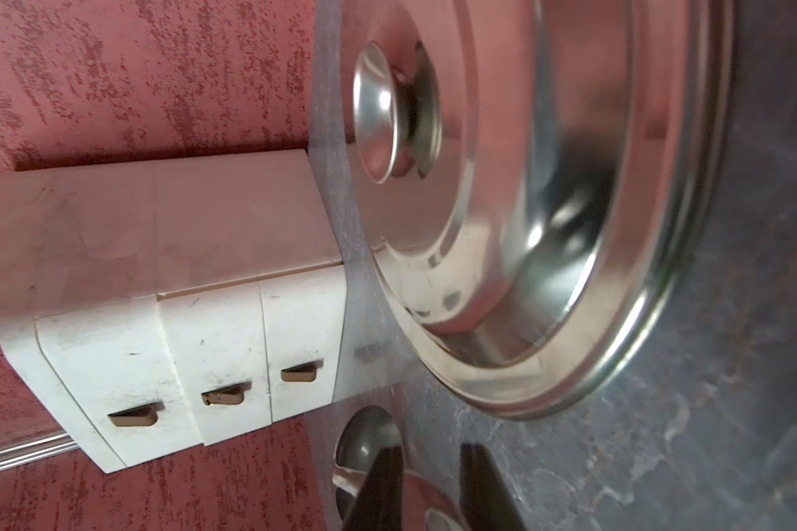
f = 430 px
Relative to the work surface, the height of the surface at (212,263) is 11.0 centimeters.
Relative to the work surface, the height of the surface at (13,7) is 21.9 centimeters.
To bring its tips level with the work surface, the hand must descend 6.2 centimeters.
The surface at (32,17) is 21.0 centimeters above the work surface.
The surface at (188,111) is 11.4 centimeters above the work surface.
